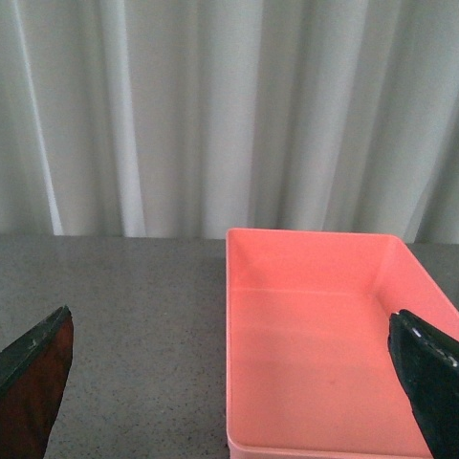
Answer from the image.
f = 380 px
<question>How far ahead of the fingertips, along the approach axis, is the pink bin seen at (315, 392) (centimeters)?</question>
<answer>Roughly 20.2 centimeters ahead of the tips.</answer>
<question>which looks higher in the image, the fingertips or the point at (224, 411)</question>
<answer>The fingertips are higher in the image.</answer>
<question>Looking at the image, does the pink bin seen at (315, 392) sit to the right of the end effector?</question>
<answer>Yes.</answer>
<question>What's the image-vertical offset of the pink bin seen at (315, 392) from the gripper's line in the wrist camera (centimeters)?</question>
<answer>Shift 29.4 centimeters down to line up.</answer>
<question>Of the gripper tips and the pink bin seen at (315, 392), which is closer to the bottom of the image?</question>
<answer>The pink bin seen at (315, 392) is closer to the bottom edge than the gripper tips.</answer>
